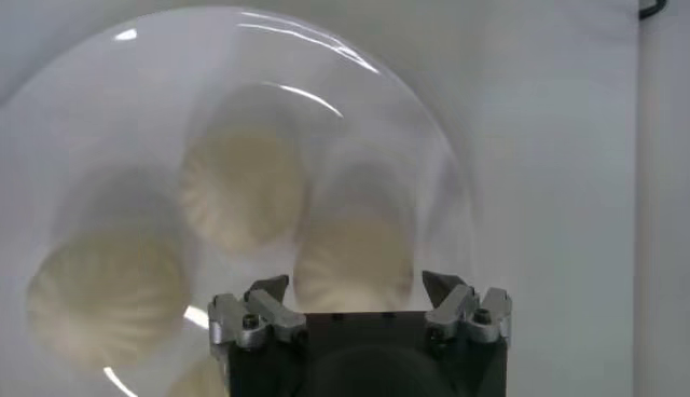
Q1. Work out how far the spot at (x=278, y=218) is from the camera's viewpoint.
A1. Approximately 24.2 cm

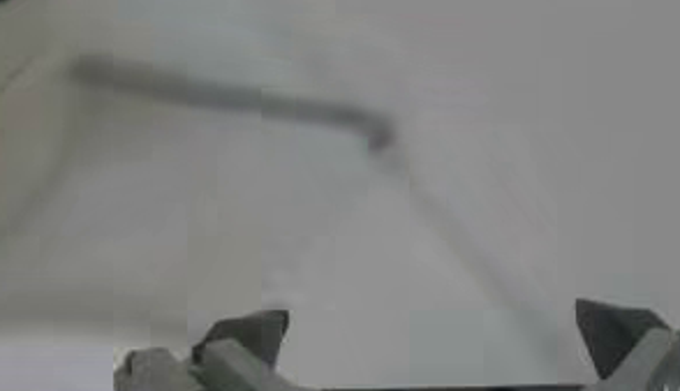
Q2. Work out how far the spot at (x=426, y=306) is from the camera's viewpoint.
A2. Approximately 45.6 cm

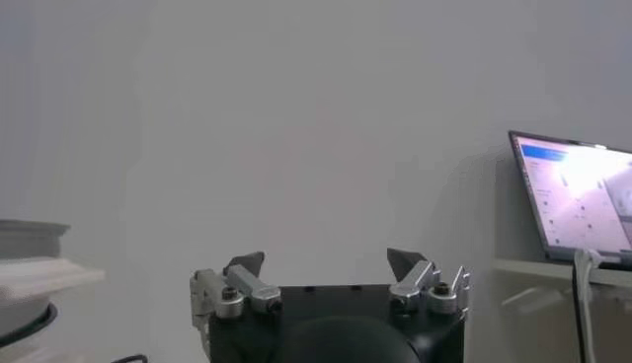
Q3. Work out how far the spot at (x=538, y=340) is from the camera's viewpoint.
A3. Approximately 59.8 cm

